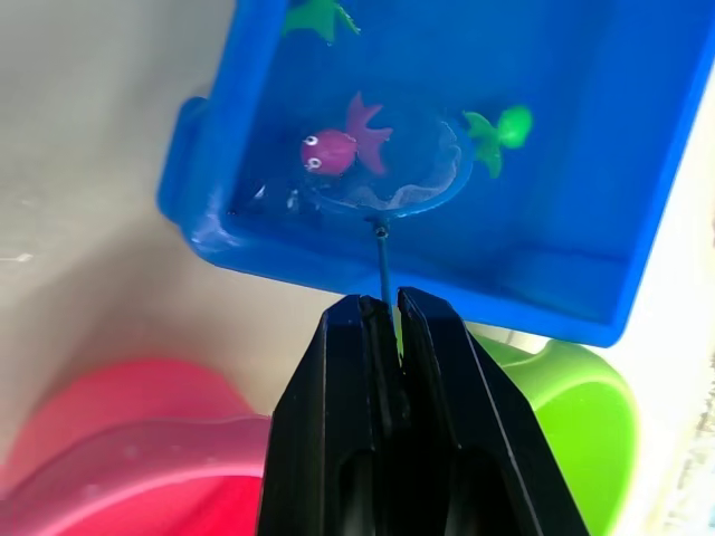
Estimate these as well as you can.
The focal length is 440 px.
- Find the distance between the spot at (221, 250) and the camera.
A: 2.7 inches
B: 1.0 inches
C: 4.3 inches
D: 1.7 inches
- C
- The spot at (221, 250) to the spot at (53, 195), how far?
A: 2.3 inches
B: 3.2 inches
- B
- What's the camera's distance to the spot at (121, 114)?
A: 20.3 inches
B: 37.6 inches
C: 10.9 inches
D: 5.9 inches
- D
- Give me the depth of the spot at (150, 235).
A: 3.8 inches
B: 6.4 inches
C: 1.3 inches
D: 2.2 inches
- B
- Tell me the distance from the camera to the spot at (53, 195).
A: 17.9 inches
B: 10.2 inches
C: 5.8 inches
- C
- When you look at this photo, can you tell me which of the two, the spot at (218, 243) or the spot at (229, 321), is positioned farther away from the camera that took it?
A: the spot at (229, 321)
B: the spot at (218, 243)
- A
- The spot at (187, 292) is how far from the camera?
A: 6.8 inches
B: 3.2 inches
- A
